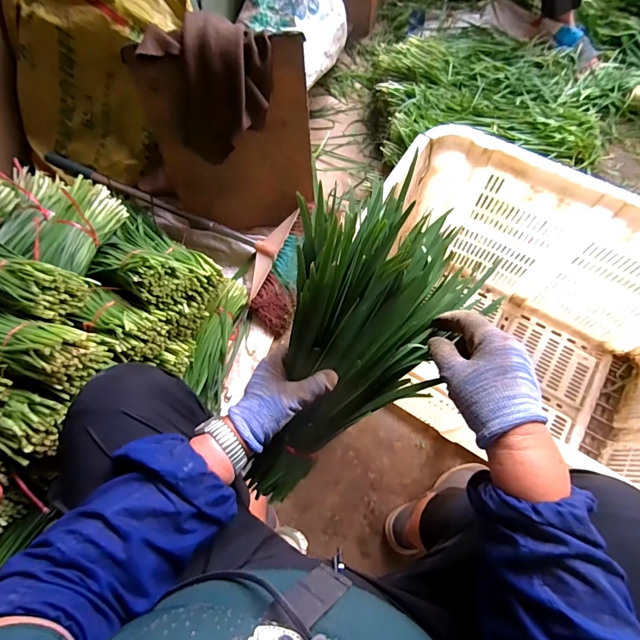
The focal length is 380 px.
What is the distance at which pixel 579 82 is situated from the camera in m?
1.179

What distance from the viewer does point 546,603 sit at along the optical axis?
27.4 centimetres

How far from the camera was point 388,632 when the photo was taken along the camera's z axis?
0.314 meters

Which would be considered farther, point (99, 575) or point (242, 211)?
point (242, 211)

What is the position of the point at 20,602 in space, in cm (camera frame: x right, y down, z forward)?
(-21.7, 20.4, 26.8)

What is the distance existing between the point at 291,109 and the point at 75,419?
2.413 ft

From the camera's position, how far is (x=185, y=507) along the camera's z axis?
356 millimetres

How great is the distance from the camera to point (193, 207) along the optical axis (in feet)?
3.258

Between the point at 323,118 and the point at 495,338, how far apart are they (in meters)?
1.126

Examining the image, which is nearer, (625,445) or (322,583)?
(322,583)

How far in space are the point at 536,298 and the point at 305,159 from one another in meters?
0.660

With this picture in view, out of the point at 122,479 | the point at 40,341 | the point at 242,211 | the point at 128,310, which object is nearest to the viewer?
the point at 122,479

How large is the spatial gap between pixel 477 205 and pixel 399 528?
0.671 meters

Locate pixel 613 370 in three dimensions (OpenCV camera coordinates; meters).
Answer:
(0.687, 0.119, 0.891)

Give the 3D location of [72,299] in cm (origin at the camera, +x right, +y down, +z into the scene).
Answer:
(-41.2, -3.4, 62.1)

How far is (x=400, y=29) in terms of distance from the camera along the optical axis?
1.302 metres

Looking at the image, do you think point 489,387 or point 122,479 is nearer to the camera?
point 489,387

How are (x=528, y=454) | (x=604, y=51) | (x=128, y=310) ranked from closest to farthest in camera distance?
(x=528, y=454), (x=128, y=310), (x=604, y=51)

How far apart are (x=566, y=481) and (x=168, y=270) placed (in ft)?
2.112

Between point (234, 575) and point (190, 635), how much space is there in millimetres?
97

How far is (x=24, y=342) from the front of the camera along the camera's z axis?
1.666 feet

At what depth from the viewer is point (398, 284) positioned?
0.402 meters

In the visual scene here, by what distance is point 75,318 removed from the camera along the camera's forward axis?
0.658 meters
